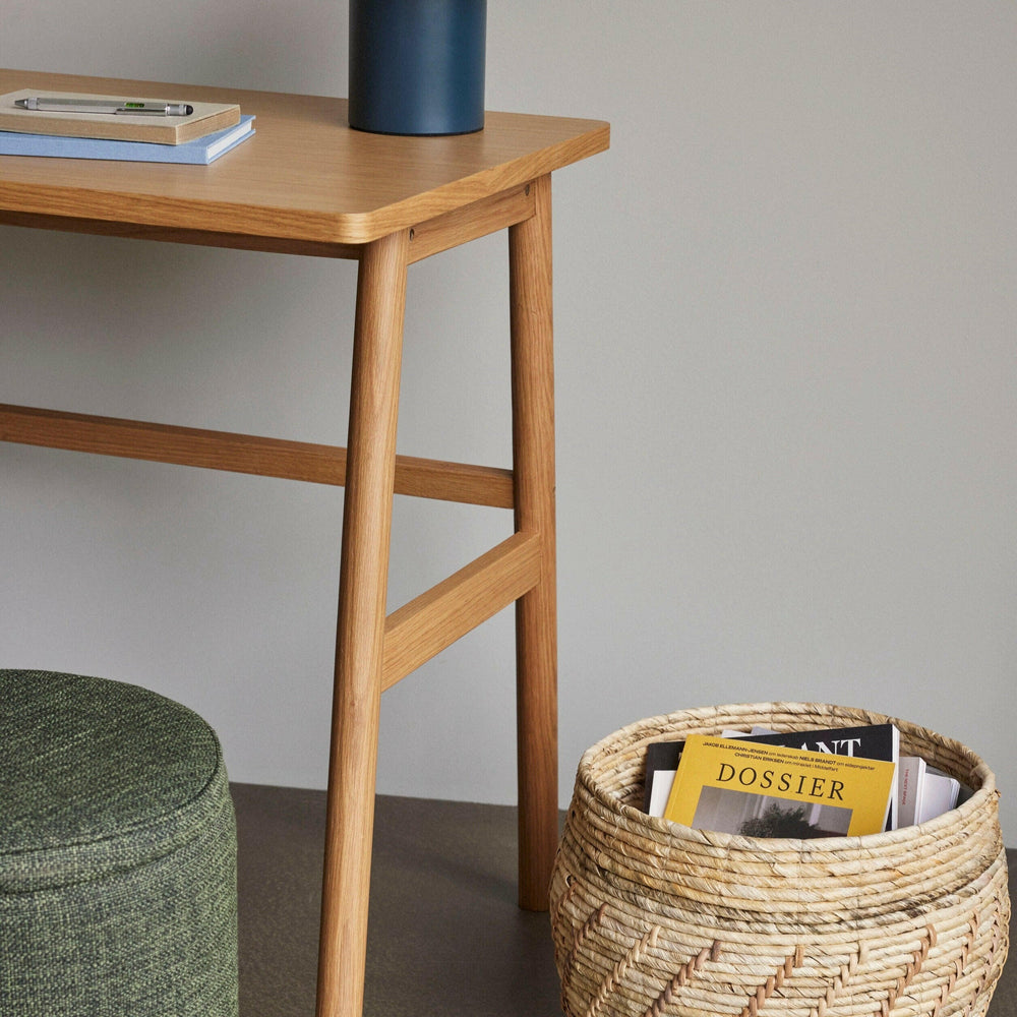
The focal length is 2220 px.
The physical width of the horizontal wooden rail at pixel 459,604 comes out to 0.05 m.
The width of the tapered wooden leg at pixel 534,522 is 0.04 m.
The object referred to as the pen at pixel 106,106 is roughly 0.15 m long.
The pen at pixel 106,106 is roughly 0.01 m across.
From one end to the other, the basket rim is roughly 0.35 m.
The real-world length of the tapered wooden leg at pixel 534,522 comes to approximately 0.69 m.
